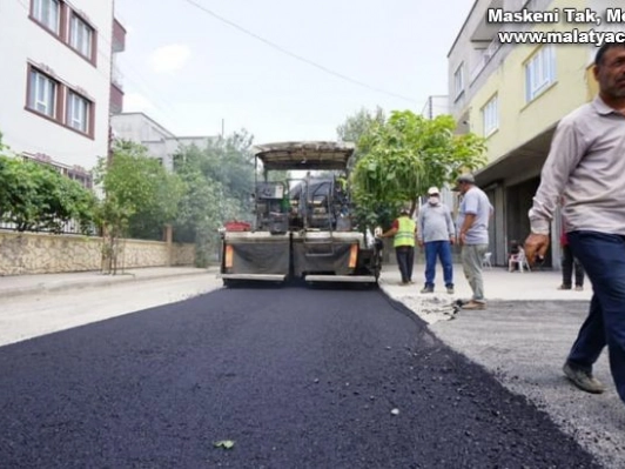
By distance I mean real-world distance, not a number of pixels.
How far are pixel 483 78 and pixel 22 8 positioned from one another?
49.4 ft

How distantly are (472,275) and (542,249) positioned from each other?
11.4 ft

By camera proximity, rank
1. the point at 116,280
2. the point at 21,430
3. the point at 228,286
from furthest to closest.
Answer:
the point at 116,280 → the point at 228,286 → the point at 21,430

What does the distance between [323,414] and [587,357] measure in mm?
1390

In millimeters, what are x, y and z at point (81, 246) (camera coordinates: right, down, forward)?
(-6560, 334, 14043)

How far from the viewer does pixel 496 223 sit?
18.8m

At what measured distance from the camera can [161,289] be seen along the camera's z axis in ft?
32.2

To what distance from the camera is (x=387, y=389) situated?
2681 mm

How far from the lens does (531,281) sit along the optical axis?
9755mm

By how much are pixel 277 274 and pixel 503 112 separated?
995 cm

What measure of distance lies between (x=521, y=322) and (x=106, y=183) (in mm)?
12611

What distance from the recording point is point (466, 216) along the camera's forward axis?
6000mm

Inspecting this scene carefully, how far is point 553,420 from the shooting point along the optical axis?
6.96 feet

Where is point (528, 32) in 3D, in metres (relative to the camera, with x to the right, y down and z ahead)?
(5.86, -5.49, 13.21)

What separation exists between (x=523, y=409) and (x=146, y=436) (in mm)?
1689

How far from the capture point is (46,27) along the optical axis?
15.6 metres

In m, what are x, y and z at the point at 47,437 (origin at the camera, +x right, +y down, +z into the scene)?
(-1.09, 0.84, 2.04)

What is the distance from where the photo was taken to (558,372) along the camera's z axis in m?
2.90

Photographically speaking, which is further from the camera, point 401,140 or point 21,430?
point 401,140

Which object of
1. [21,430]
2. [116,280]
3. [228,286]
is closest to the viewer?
[21,430]

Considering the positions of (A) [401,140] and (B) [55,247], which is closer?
(A) [401,140]

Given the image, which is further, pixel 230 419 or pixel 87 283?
pixel 87 283

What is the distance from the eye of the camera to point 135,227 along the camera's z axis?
19292 mm
